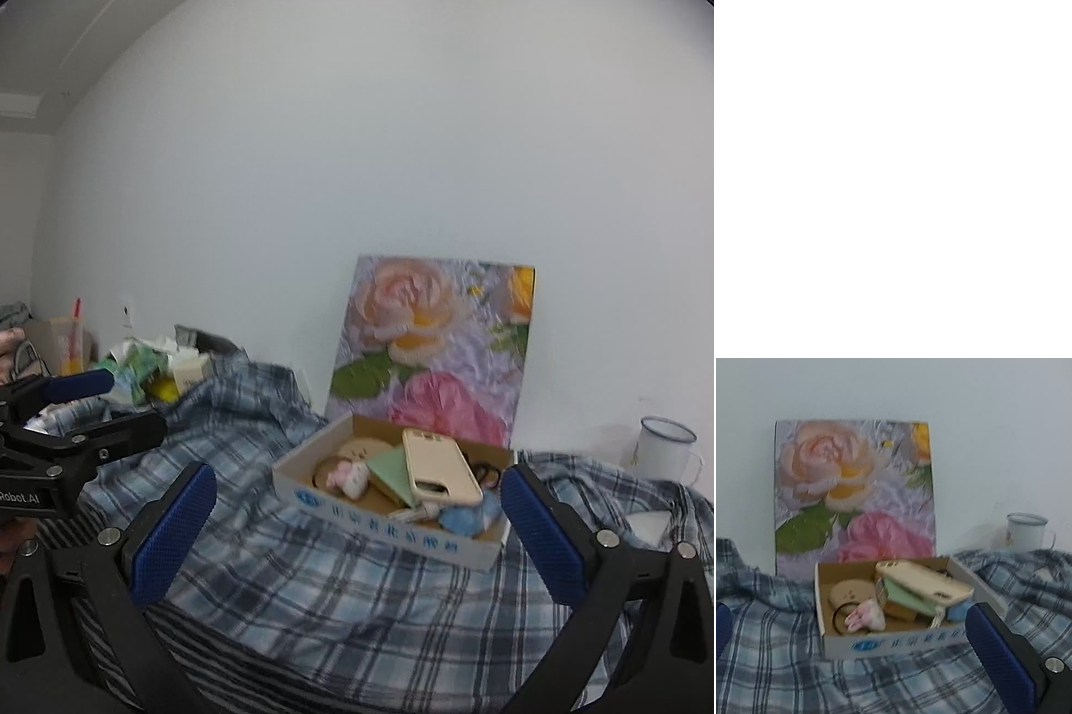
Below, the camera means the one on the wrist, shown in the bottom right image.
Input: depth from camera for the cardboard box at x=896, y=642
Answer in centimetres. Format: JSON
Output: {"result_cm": 30.1}
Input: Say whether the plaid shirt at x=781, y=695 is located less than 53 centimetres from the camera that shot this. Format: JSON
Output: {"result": true}
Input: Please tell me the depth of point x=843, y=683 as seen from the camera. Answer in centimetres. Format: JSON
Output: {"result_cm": 25.9}
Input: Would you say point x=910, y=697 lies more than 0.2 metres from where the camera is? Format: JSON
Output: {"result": true}
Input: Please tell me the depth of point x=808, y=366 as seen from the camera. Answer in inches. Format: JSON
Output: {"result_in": 18.4}
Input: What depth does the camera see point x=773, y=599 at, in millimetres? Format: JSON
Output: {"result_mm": 365}
